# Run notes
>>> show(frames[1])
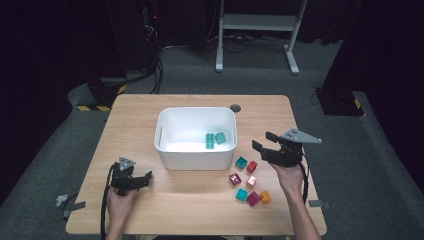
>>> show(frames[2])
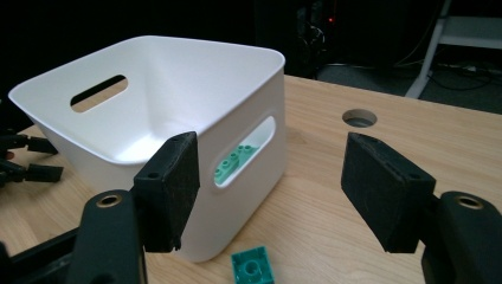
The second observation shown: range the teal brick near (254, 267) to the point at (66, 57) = 743 millimetres
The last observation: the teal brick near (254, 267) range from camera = 222 millimetres
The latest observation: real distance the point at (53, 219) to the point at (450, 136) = 517 millimetres
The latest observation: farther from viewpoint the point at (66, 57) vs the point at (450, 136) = The point at (66, 57)
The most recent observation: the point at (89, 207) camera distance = 63 millimetres
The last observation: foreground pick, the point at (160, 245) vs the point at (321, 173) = The point at (160, 245)
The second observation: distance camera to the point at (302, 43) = 1649 millimetres
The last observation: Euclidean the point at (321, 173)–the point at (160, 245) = 266 millimetres
